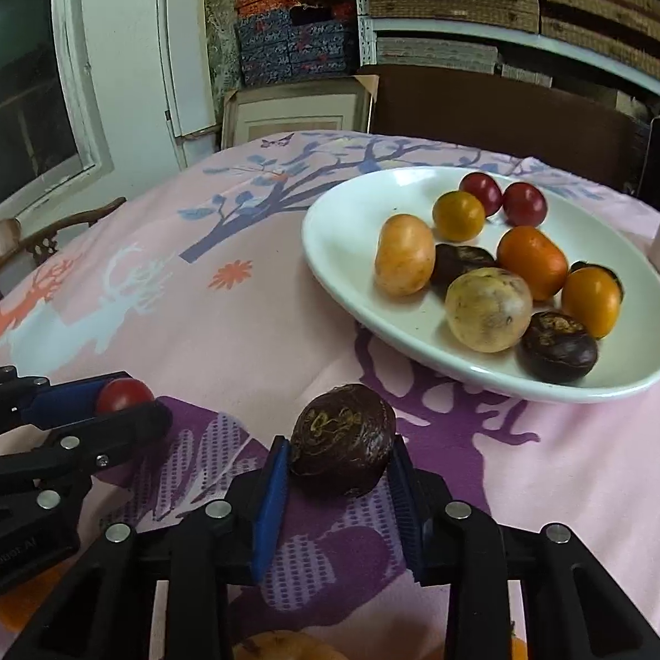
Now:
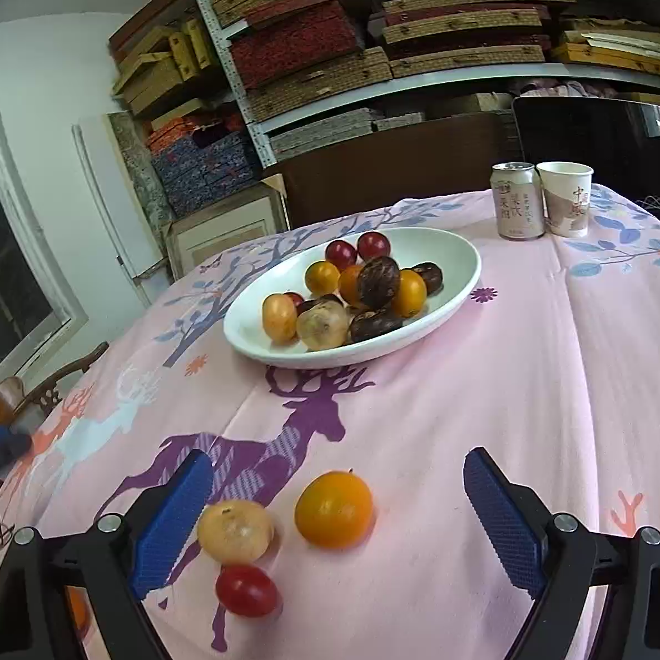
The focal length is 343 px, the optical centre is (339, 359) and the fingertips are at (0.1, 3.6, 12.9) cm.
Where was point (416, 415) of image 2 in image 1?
[590, 517]
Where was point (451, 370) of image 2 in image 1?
[627, 455]
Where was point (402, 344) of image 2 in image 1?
[598, 399]
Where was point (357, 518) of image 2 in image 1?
out of view
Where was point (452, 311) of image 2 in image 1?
[656, 374]
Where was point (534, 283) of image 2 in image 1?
out of view
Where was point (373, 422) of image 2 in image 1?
[535, 512]
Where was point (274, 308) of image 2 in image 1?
[407, 240]
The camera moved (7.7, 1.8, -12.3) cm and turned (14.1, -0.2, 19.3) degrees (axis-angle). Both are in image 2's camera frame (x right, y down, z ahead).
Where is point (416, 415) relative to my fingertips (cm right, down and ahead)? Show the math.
Same point in image 1: (590, 517)
Lens distortion: too large to triangulate
Estimated depth ≈ 21.2 cm
Right of the camera = (x − centre x) × depth / focal length = (416 − 339) × 21.2 / 343 = 4.8 cm
Down from the camera = (y − centre y) × depth / focal length = (415 − 359) × 21.2 / 343 = 3.5 cm
From the fingertips = (right, down, depth) − fingertips = (4.8, 3.5, 21.2) − (0.1, 3.6, 12.9) = (4.7, -0.1, 8.3) cm
Between the fingers? no
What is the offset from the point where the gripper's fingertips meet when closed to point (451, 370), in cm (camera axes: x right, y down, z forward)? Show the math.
Same point in image 1: (627, 455)
Lens distortion: too large to triangulate
Estimated depth ≈ 23.2 cm
Right of the camera ≈ 7.9 cm
Down from the camera ≈ 0.8 cm
From the fingertips = (right, down, depth) − fingertips = (7.9, 0.8, 23.2) − (0.1, 3.6, 12.9) = (7.8, -2.8, 10.3) cm
Between the fingers? no
